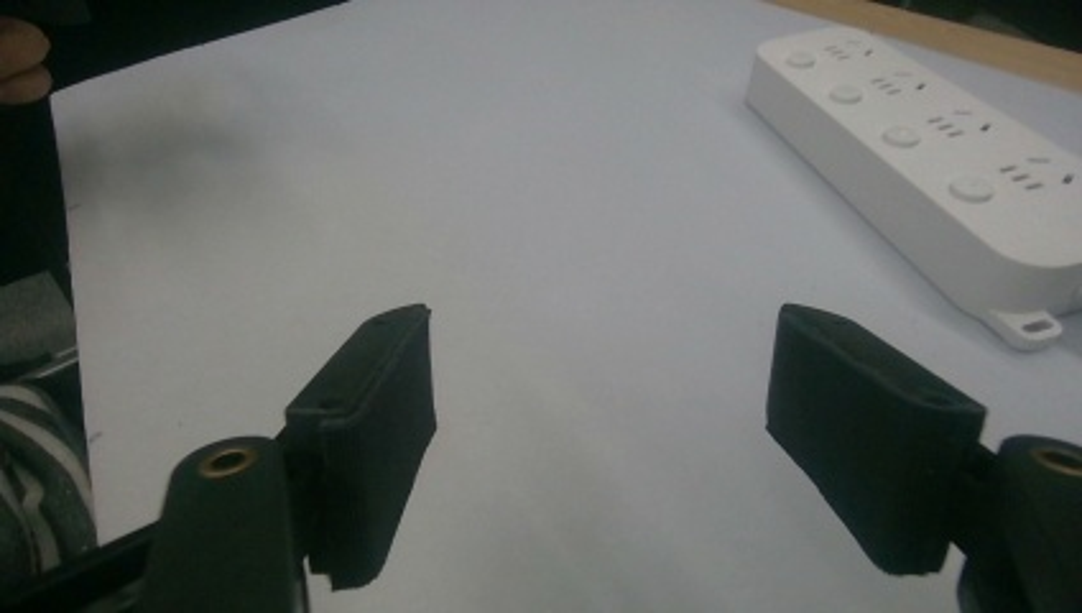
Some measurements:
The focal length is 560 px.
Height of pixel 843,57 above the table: 34 millimetres.
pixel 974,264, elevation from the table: 23 millimetres.
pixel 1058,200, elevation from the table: 34 millimetres.
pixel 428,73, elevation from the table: 0 millimetres.
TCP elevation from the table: 89 millimetres.
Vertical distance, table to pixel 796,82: 34 millimetres.
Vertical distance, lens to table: 176 millimetres.
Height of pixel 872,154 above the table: 31 millimetres.
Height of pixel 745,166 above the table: 0 millimetres.
